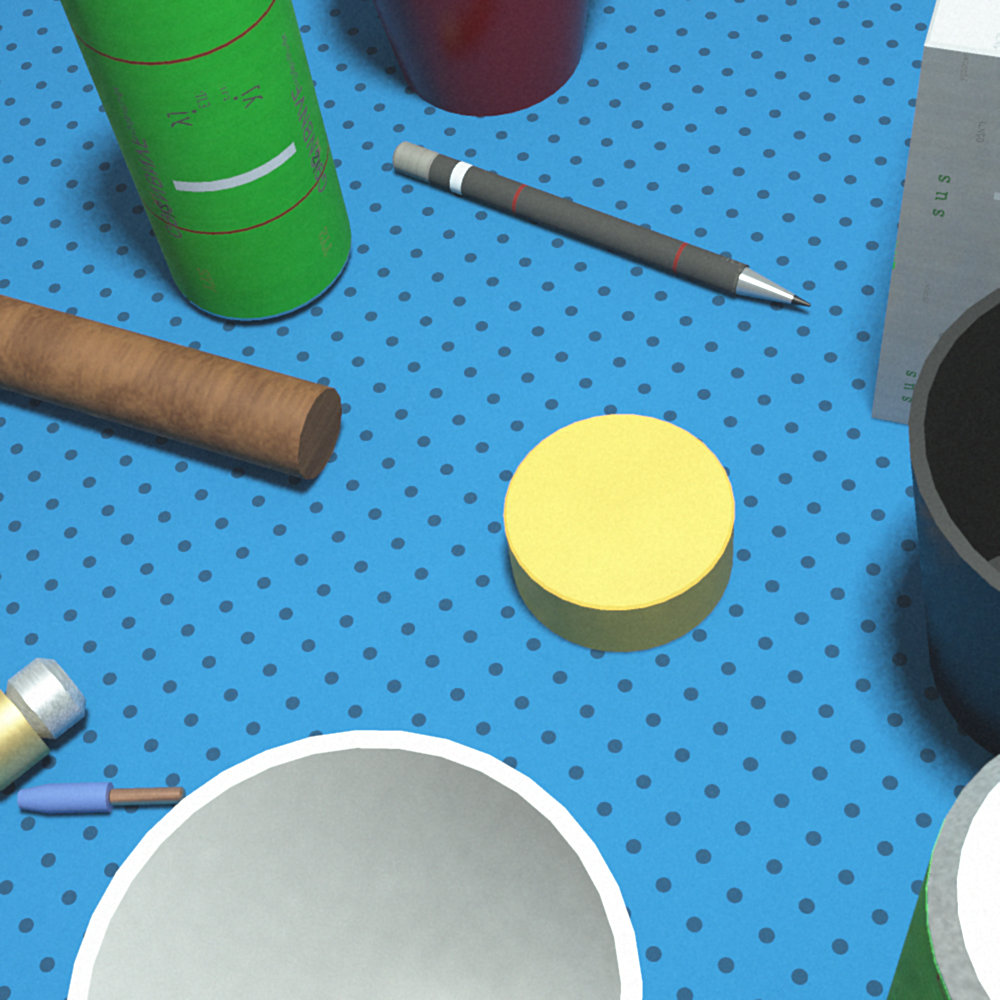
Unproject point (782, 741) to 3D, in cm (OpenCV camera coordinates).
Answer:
(6.6, 5.7, 40.2)

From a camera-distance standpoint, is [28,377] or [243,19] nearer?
[243,19]

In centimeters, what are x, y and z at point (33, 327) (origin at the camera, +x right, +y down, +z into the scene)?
(-12.5, -4.6, 45.9)

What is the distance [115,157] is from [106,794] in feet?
0.701

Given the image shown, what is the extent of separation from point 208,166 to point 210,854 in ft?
0.648

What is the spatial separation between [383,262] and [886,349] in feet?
0.492

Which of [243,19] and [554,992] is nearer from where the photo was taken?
[554,992]

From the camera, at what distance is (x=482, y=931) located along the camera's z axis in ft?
1.104

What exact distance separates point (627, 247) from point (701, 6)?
105 mm

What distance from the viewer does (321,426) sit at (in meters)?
0.445

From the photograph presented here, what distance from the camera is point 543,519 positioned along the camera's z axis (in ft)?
1.358

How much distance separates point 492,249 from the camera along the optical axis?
19.33 inches

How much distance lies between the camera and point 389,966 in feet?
1.161

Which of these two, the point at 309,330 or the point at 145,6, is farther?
the point at 309,330

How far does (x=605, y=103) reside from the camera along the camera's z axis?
1.697ft

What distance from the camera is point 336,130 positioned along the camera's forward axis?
0.522 m

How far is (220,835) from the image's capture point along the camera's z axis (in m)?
0.295
